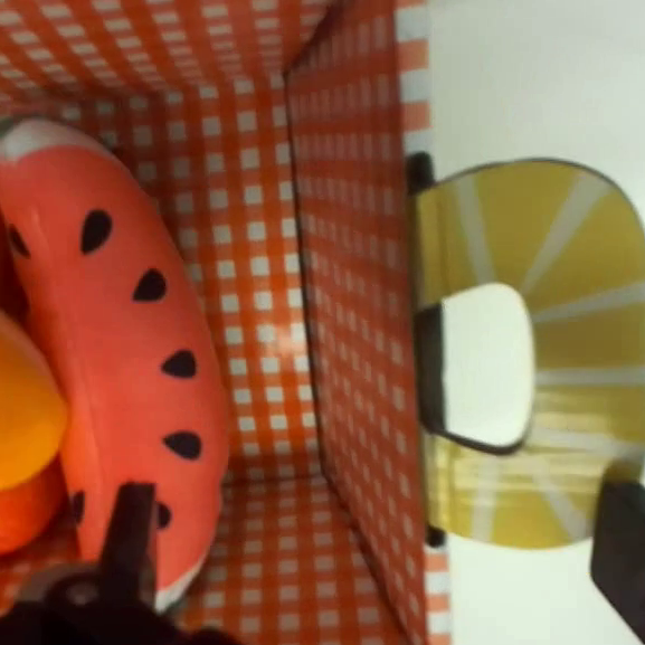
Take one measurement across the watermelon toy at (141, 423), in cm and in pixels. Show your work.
Actual size ≈ 12.5 cm
Edges: (70, 127), (183, 594)
Size in pixels = sqrt((183 - 70)^2 + (594 - 127)^2) = 480 px
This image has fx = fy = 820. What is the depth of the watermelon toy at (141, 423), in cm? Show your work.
Distance from the camera = focal length * actual size / size in pixels = 820 * 12.5 / 480 = 21.4 cm
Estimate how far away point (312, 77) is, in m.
0.20
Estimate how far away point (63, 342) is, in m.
0.21
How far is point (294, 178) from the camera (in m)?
0.25
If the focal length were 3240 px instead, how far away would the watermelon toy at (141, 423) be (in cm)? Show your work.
Distance from the camera = focal length * actual size / size in pixels = 3240 * 12.5 / 480 = 84.4 cm
